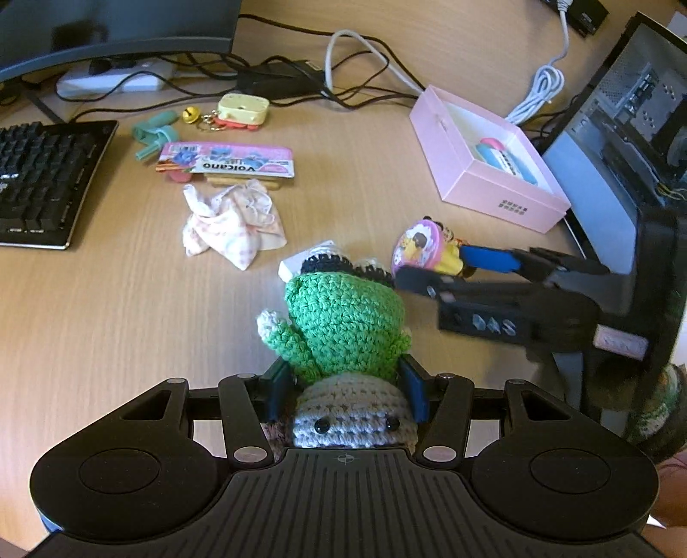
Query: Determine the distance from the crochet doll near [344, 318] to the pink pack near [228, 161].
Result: Around 19.2 cm, point to point.
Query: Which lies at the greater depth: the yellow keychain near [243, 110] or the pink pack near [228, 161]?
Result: The yellow keychain is the farther one.
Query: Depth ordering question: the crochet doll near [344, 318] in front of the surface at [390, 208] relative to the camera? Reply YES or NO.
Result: YES
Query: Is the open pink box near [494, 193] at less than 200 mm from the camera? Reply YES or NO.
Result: NO
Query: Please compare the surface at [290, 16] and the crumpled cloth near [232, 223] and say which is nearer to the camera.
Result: The crumpled cloth near [232, 223] sits closer.
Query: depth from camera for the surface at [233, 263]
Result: Maybe 22.1 cm.
